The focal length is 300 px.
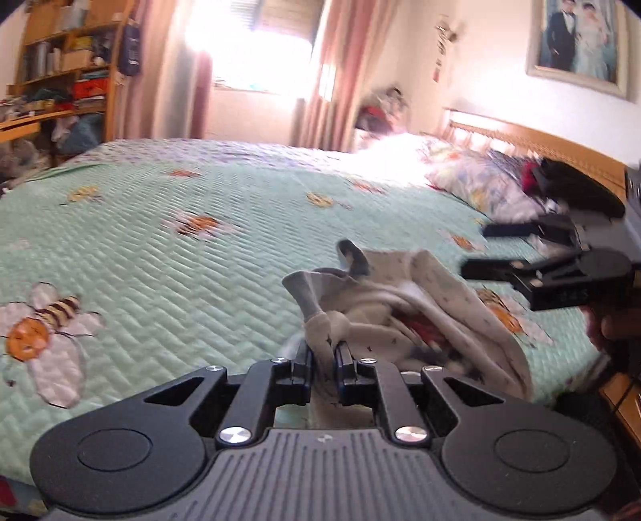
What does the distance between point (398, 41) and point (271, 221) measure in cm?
291.4

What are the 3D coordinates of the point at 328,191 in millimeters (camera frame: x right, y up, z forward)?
(12, 237, 811)

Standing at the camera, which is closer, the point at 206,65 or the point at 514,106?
the point at 514,106

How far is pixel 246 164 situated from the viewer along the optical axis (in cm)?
99.6

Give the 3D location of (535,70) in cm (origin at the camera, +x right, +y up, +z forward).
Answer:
(132.2, 129.5, 117.8)

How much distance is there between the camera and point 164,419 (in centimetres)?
6.1

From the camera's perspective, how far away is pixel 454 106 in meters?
1.89

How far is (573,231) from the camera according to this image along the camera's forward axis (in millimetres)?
181

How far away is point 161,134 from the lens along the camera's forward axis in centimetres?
190.1

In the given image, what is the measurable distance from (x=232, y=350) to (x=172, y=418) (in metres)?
0.20

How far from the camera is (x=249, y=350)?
253 mm

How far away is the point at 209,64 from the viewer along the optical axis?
181.7 cm

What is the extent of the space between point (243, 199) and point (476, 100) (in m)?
2.00

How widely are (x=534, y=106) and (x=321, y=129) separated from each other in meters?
1.78

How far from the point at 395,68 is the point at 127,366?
10.378 feet

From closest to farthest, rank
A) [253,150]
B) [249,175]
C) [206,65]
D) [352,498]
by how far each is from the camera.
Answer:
[352,498], [249,175], [253,150], [206,65]

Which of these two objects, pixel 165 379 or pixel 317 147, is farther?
pixel 317 147

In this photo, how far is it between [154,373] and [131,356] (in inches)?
1.12

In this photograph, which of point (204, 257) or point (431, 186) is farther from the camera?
point (431, 186)

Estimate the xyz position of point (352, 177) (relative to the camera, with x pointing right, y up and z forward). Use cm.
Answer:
(10.5, 37.0, 107.7)

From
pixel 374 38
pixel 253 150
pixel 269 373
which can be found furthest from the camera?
pixel 374 38

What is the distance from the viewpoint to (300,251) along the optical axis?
17.41 inches

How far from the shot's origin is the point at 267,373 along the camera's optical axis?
9.1 centimetres
